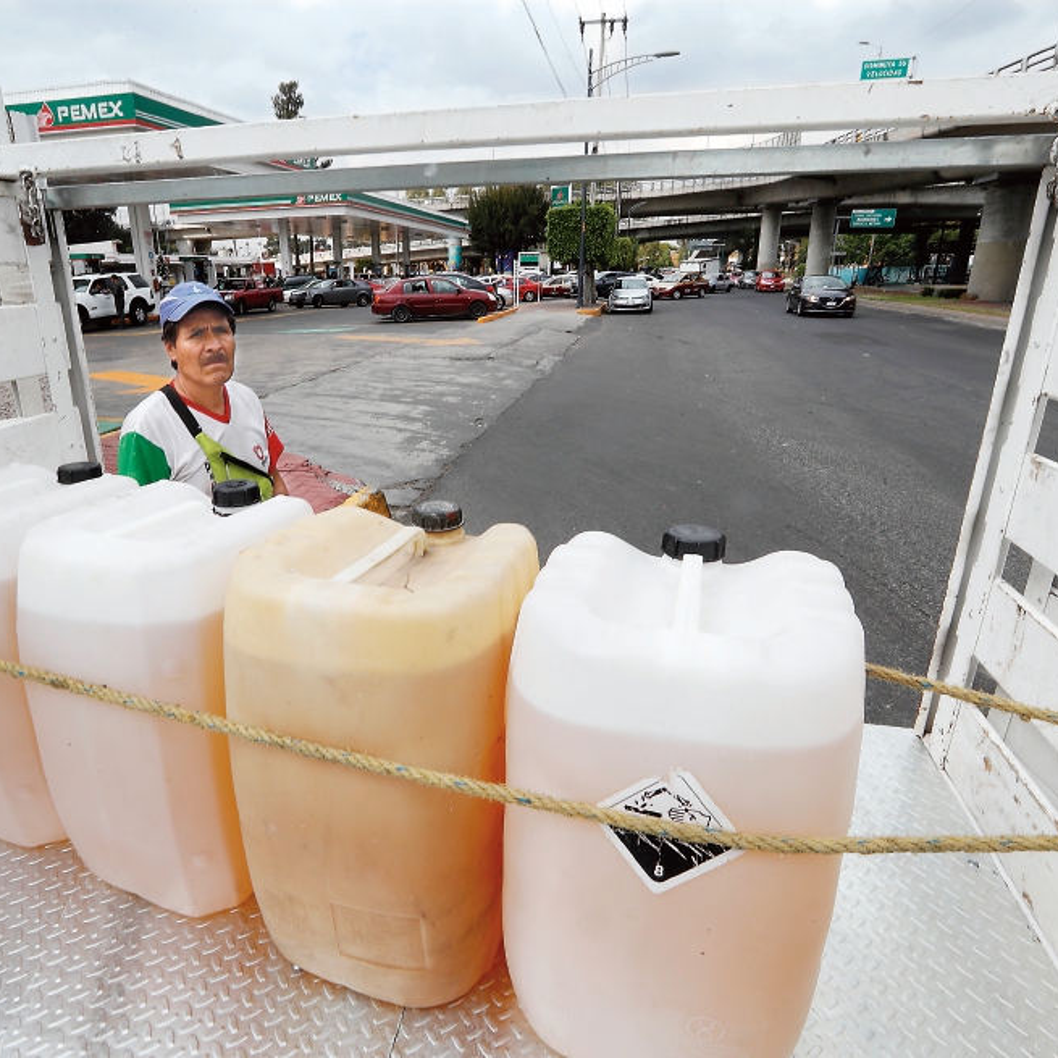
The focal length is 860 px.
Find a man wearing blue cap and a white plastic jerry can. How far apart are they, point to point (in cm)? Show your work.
Man wearing blue cap: at (201, 406), depth ≈ 216.6 cm
White plastic jerry can: at (155, 650), depth ≈ 117.8 cm
Offset across the image ≈ 52.4 cm
Depth offset = 216.6 − 117.8 = 98.8 cm
Total distance = √(offset across the image² + depth offset²) = √(52.4² + 98.8²) = 111.8 cm
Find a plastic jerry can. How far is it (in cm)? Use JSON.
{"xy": [396, 698], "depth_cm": 105.5}
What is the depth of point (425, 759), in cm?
108.2
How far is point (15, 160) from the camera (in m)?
1.722
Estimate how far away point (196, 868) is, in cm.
133.0
